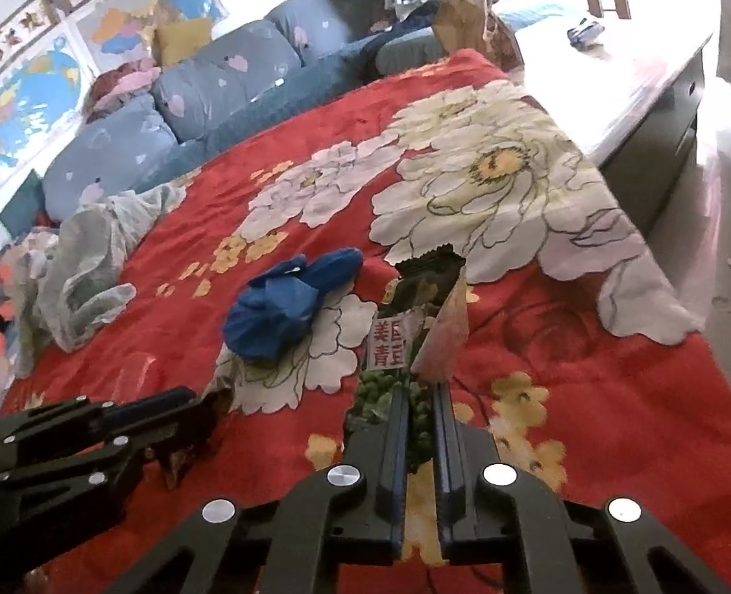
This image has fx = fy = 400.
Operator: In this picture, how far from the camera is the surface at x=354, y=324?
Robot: 8.0 in.
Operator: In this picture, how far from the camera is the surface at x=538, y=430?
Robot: 4.9 in.
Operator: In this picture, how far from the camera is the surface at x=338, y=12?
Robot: 93.7 in.
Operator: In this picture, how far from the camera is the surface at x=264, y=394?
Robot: 7.7 in.
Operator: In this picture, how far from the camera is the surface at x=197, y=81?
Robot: 83.9 in.
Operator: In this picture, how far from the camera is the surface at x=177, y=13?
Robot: 81.7 in.
